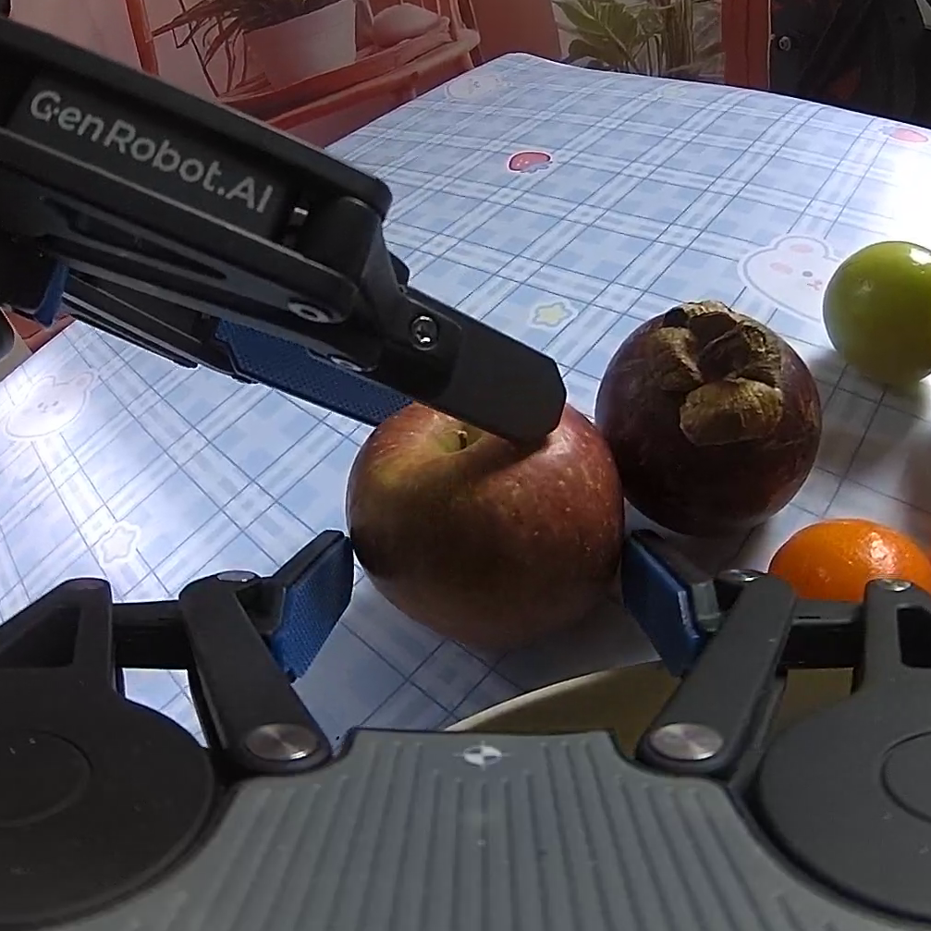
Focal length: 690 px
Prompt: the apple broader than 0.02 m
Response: yes

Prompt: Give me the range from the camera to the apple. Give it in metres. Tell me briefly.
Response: Roughly 0.118 m.

